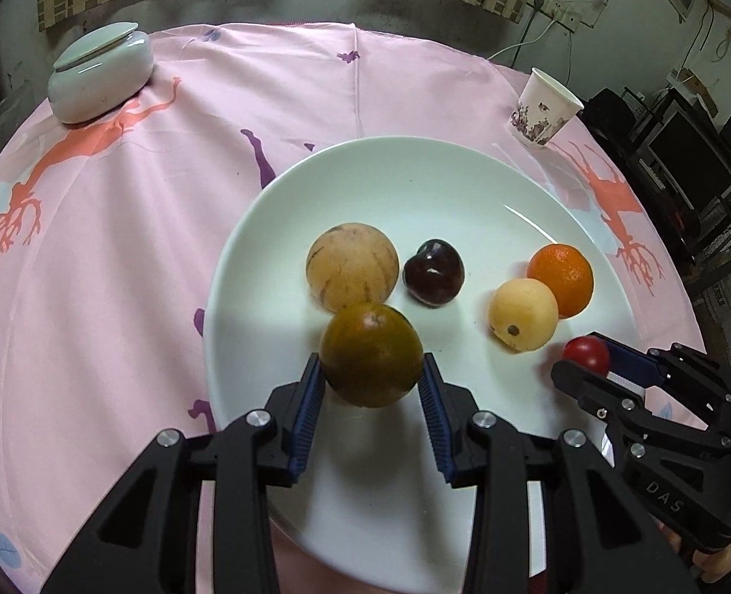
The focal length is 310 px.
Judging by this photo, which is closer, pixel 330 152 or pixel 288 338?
pixel 288 338

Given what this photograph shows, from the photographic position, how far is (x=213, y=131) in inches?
7.55

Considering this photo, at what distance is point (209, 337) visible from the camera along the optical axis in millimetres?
101

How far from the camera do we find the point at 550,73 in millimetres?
774

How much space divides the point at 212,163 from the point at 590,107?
126.5 cm

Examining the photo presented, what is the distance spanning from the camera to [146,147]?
0.17 m

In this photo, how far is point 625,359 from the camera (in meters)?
0.13

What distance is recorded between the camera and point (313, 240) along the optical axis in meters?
0.15

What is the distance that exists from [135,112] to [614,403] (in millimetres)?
412

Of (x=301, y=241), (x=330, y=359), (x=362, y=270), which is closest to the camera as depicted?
(x=330, y=359)

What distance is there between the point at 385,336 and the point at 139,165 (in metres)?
0.21

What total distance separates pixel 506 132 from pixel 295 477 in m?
0.37

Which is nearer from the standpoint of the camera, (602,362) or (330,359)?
(330,359)

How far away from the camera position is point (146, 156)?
168 millimetres

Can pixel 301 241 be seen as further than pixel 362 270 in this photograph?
Yes

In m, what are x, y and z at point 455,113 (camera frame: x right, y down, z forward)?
(0.097, -0.198, 0.282)

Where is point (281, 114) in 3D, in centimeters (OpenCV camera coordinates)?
(-7.1, -15.2, 22.0)

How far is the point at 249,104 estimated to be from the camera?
0.22 m

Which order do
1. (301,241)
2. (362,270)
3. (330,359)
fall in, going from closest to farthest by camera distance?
1. (330,359)
2. (362,270)
3. (301,241)

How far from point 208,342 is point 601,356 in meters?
0.18

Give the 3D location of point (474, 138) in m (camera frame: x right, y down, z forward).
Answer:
(0.108, -0.156, 0.264)

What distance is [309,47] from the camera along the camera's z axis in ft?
0.95

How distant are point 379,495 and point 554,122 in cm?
36.7
